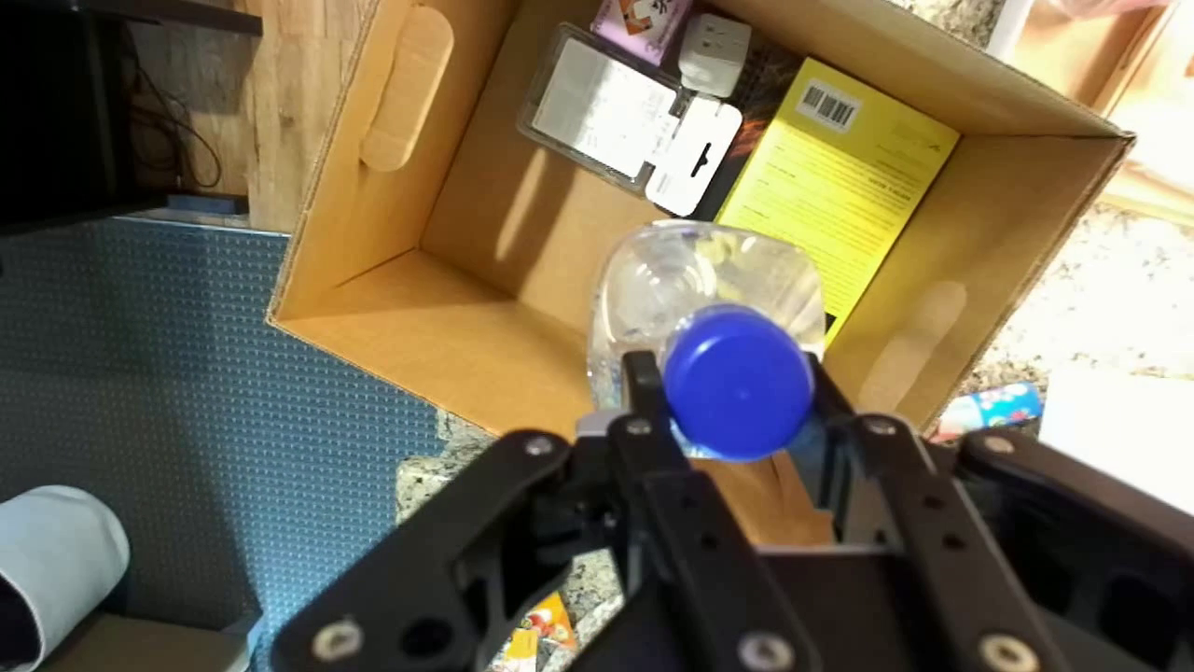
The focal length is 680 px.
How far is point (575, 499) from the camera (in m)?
0.118
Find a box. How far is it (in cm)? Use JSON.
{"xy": [458, 234], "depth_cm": 64.6}
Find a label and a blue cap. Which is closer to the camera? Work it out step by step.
Label: pixel (603, 110), depth ≈ 58.7 cm
Blue cap: pixel (735, 370), depth ≈ 14.1 cm
Comparison: 14.1 < 58.7
Closer to the camera: blue cap
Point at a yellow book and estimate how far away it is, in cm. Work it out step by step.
Position in the image: (847, 160)
Edge pixels: (750, 157), (895, 239)
Size in the image = √((895 - 750)² + (239 - 157)²) = 167 px
Physical size ≈ 13.8 cm
Depth = focal length × physical size / size in the image = 680 × 13.8 / 167 = 56.2 cm
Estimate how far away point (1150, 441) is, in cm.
59.9
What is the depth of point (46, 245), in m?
1.488
